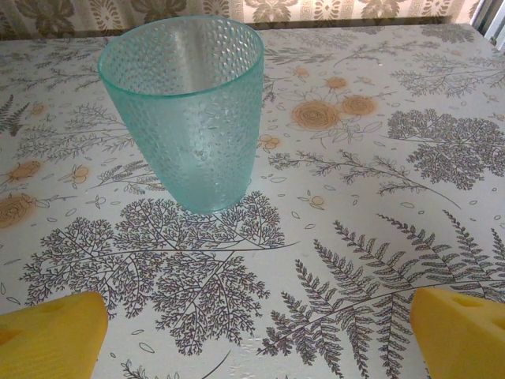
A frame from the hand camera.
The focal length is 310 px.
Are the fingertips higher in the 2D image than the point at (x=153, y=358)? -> yes
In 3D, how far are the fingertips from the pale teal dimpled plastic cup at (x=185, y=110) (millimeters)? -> 80
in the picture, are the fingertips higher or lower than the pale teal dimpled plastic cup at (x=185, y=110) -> lower
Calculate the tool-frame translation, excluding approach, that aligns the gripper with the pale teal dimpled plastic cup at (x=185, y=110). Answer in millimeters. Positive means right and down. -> (-29, -48)
